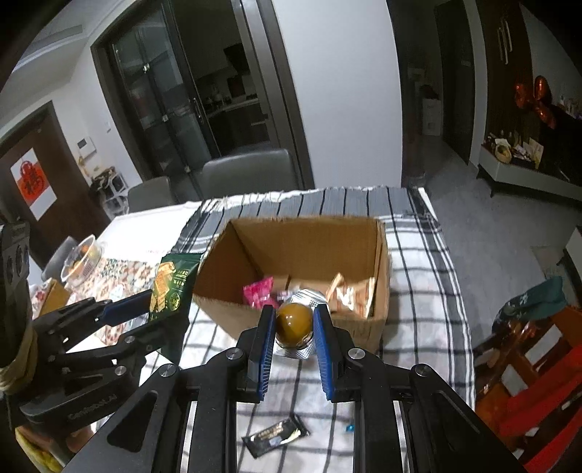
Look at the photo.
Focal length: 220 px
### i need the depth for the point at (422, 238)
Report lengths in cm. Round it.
43 cm

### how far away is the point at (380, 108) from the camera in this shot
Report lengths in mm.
1005 mm

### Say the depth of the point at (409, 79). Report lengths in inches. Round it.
86 in

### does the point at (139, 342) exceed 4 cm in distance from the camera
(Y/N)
Y

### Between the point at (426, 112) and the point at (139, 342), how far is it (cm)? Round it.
360 cm

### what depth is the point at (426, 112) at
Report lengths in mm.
2335 mm

